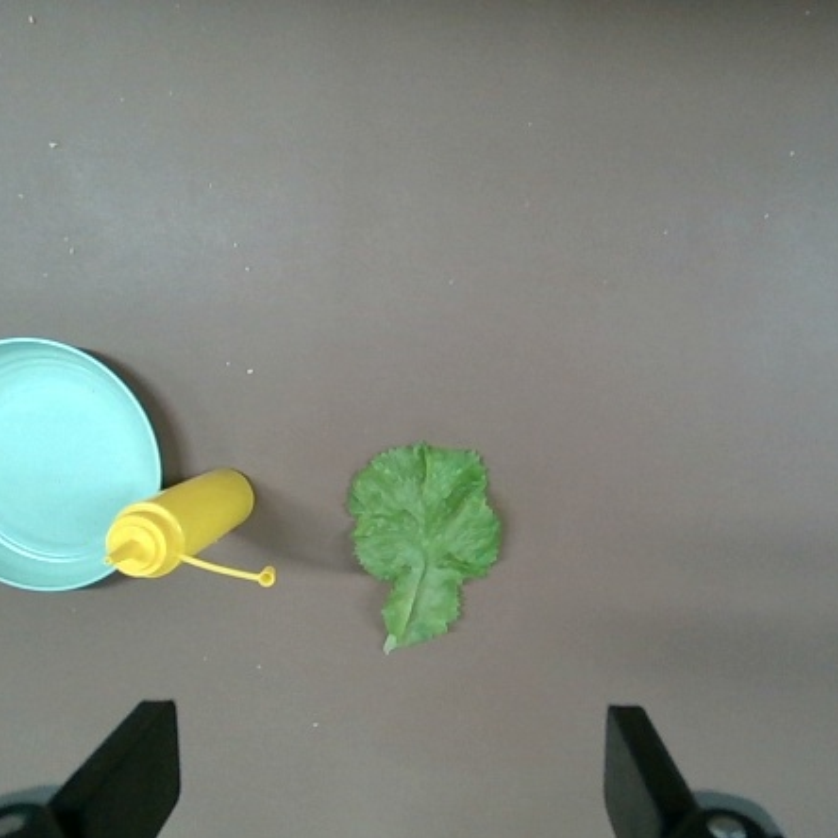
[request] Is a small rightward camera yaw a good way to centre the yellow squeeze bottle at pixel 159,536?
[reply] no
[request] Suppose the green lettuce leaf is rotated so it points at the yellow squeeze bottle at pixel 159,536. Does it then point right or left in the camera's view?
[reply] left
